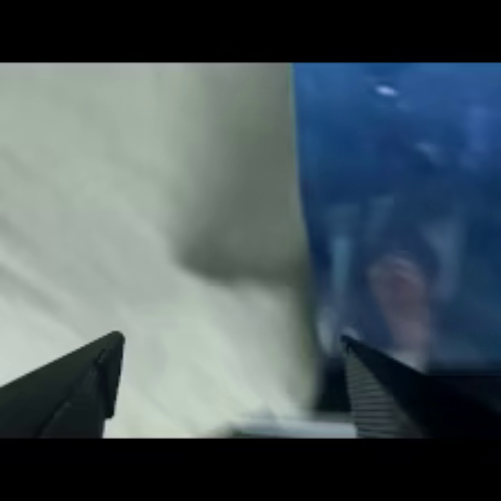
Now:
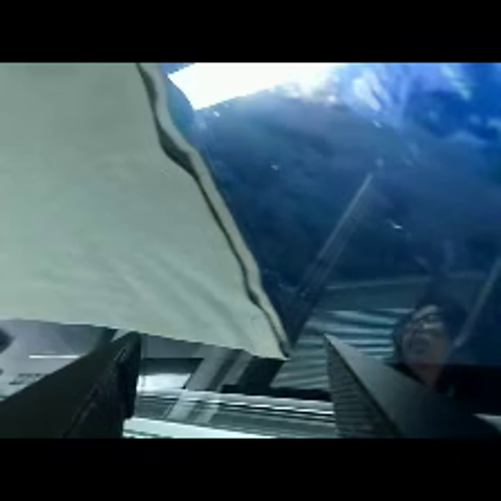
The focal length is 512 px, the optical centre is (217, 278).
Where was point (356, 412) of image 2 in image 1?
on the gripper
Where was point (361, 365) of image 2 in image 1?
on the gripper
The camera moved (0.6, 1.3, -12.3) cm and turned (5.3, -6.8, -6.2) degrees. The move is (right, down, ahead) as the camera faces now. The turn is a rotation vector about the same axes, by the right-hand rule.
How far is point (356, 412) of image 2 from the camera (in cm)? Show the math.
In image 1: it moves with the camera, so can't triangulate
Depth by eye ≈ 13.5 cm
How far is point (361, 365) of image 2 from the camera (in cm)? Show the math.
In image 1: it moves with the camera, so can't triangulate
Depth by eye ≈ 13.6 cm
